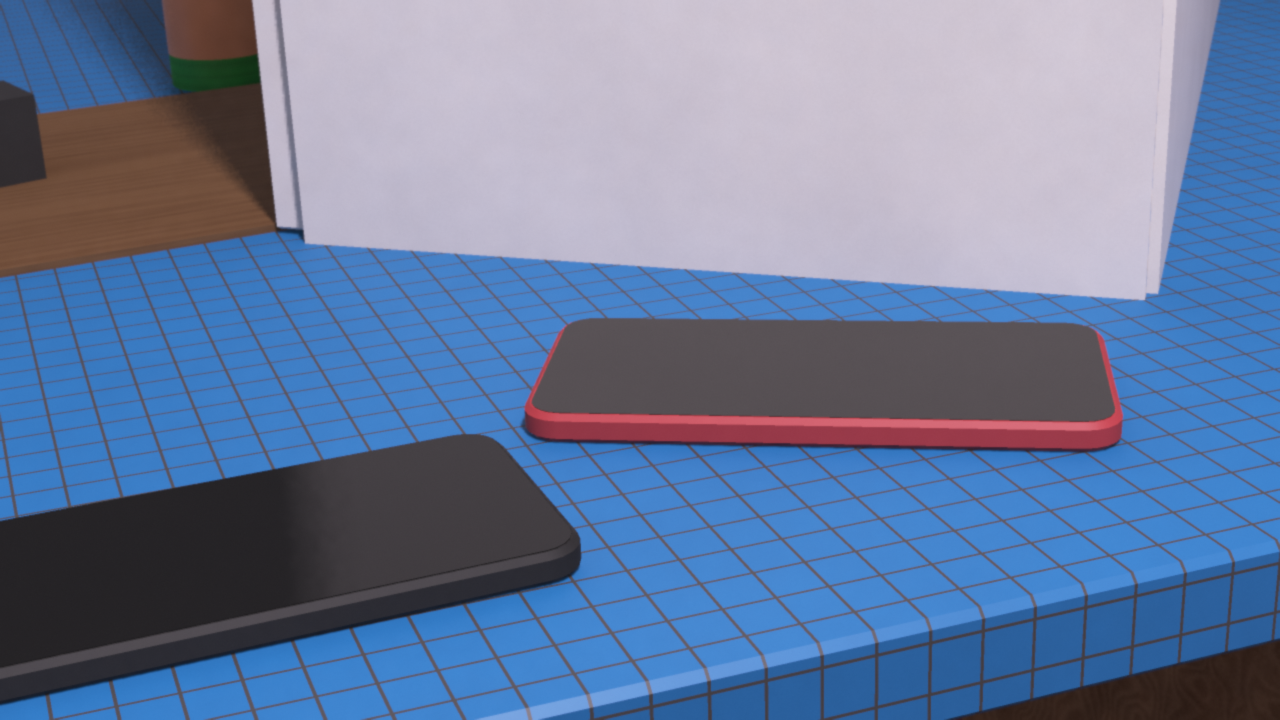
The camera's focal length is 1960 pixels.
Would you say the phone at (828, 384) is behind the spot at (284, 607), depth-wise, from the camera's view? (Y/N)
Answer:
Y
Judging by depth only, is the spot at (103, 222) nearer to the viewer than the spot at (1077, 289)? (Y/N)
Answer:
N
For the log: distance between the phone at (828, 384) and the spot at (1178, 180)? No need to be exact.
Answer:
22cm
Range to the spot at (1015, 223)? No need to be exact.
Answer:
61cm
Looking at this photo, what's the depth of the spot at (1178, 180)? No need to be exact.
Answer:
69cm
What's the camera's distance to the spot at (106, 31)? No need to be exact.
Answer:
104cm
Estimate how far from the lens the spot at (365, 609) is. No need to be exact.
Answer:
43cm
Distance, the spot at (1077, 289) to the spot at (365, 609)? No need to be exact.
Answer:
28cm
